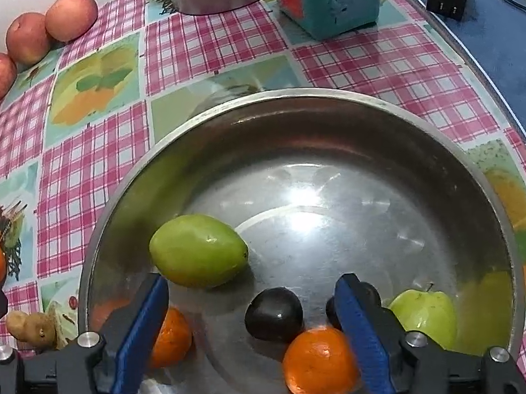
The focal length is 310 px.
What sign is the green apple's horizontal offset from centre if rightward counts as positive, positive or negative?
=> Positive
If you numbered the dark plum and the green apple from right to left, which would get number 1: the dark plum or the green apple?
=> The green apple
